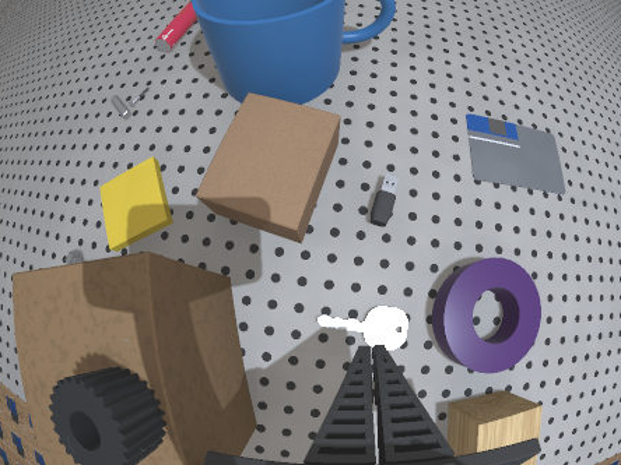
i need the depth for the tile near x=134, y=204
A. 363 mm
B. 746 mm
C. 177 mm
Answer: C.
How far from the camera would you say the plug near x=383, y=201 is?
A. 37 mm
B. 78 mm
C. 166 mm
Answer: C.
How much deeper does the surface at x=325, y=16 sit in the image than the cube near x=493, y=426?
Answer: 23 mm
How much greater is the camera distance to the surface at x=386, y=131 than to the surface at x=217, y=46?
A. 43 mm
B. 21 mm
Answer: A.
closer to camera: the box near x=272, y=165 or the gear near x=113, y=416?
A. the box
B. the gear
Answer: B.
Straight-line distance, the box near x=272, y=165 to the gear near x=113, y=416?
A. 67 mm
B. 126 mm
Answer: B.
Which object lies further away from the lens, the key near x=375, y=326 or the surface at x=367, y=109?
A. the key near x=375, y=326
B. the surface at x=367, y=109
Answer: B.
